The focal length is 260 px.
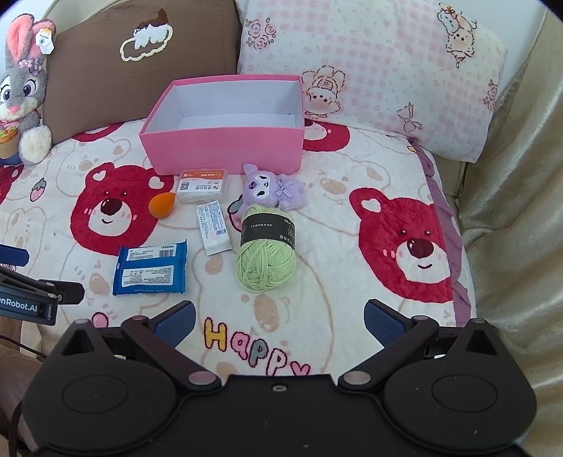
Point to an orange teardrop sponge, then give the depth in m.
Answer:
(161, 206), 0.408 m

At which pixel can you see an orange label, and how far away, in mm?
[202, 186], 424 mm

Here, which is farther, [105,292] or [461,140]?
[461,140]

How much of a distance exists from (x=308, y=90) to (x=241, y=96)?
5.91 inches

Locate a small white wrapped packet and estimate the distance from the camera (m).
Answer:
(213,229), 0.393 m

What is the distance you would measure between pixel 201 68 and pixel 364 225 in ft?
1.558

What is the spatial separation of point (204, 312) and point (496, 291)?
0.656 meters

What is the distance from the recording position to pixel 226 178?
44.1 cm

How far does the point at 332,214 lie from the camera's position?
0.431 metres

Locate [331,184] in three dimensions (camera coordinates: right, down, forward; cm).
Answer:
(9.7, -10.7, 46.5)

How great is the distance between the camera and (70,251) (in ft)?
1.224

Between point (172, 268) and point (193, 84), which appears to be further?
point (193, 84)

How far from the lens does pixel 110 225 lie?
1.344 ft

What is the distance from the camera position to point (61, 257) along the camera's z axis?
0.365 metres

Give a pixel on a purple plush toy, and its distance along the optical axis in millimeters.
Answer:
(269,190), 411 millimeters

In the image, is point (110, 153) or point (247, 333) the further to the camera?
point (110, 153)

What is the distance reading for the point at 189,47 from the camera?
42.2cm

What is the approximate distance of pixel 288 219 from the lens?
1.179 feet

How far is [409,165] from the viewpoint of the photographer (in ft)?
1.636

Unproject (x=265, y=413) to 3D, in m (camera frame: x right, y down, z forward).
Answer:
(-0.003, 0.036, 0.047)
